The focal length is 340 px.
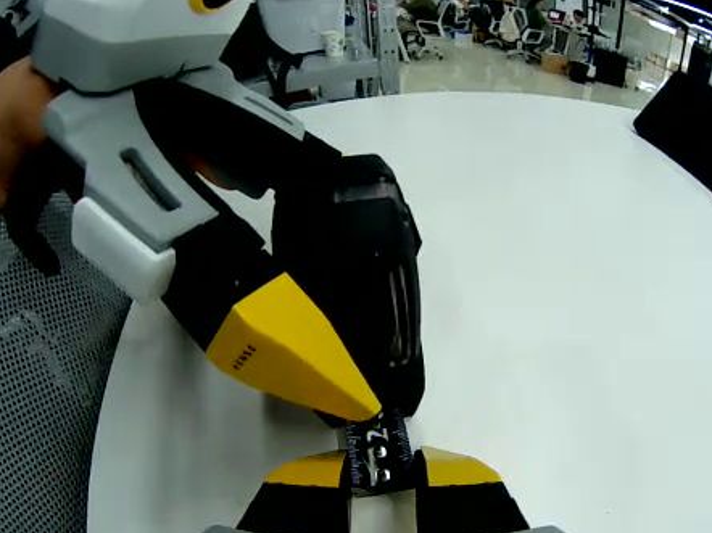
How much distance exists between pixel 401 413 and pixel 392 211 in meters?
0.073

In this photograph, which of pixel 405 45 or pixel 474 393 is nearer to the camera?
pixel 474 393

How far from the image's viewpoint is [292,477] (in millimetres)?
79

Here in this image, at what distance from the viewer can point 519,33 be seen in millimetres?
3555

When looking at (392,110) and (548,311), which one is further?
(392,110)

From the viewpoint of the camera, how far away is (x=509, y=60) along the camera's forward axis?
11.923 ft

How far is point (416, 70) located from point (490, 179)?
377.4 cm

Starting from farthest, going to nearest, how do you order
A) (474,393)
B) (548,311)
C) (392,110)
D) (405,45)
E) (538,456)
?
(405,45), (392,110), (548,311), (474,393), (538,456)

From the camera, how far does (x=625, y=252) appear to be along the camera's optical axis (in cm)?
17.9

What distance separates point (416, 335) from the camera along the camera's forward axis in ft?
0.327

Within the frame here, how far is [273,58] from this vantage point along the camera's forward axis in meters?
0.803

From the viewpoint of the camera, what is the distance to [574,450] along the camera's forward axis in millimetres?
105

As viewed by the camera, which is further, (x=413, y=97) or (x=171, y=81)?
(x=413, y=97)

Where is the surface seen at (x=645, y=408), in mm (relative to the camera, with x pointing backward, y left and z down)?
(-108, -136, 64)

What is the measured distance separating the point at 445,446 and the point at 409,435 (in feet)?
0.050

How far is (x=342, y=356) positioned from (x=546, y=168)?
0.865ft

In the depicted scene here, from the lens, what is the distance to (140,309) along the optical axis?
19.2 centimetres

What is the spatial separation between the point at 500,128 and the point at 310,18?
2.871 feet

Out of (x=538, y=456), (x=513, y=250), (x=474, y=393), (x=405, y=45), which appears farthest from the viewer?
(x=405, y=45)

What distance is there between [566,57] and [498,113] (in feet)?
14.959

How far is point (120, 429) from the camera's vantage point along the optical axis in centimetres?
13.3

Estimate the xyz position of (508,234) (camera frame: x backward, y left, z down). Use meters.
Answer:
(-0.201, -0.096, -0.022)

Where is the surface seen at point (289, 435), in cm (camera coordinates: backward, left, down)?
(-12.9, 2.9, 7.0)
